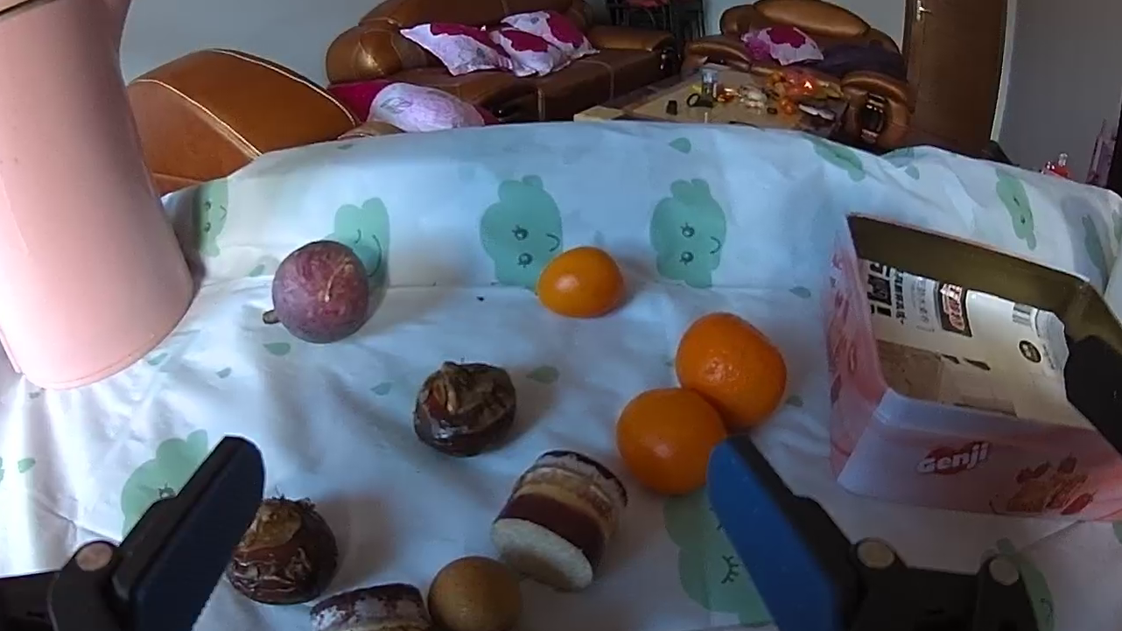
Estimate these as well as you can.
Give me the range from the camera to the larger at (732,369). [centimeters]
17.6 centimeters.
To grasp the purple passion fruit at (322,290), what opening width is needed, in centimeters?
4.8 centimeters.
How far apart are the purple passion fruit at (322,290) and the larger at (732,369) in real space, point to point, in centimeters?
17.3 centimeters.
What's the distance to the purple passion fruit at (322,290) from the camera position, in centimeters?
23.2 centimeters.
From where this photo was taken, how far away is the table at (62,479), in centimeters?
17.9 centimeters.
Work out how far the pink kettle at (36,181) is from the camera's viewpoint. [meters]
0.190 meters.
